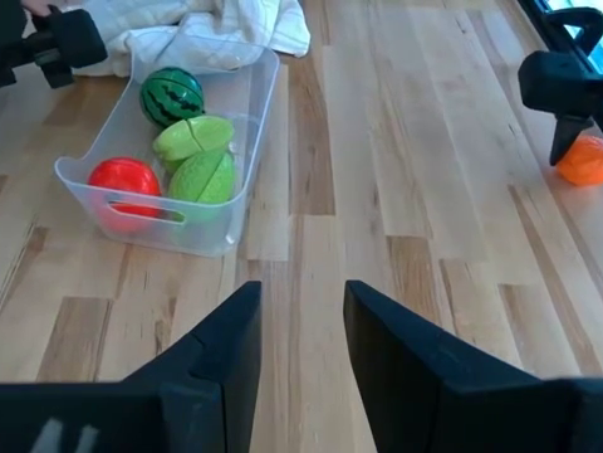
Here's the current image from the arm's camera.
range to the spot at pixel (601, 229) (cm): 40.7
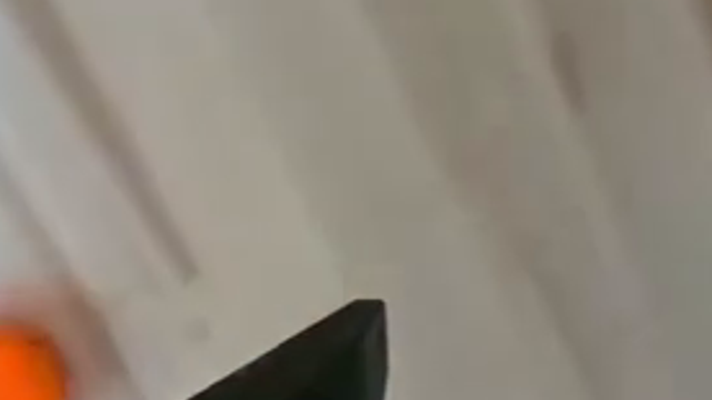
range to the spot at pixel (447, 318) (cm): 27.7
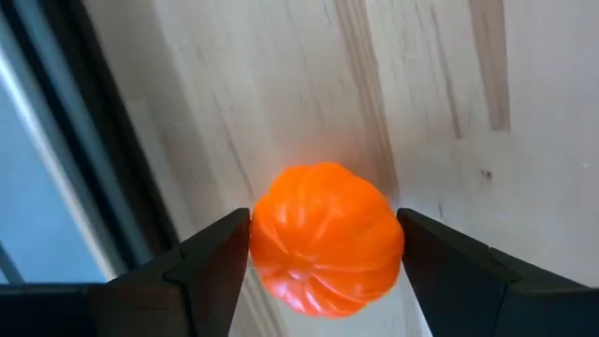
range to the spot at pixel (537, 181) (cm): 11.5
